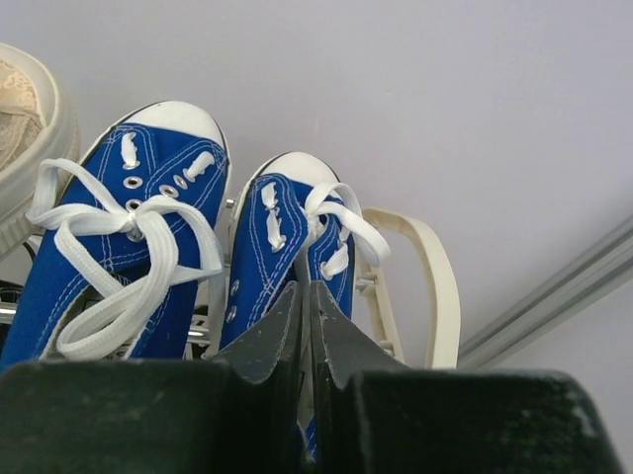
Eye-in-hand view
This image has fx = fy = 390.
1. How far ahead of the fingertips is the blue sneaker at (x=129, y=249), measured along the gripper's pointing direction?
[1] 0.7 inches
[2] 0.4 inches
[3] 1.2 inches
3
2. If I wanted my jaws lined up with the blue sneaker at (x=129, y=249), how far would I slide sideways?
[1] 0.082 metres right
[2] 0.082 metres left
2
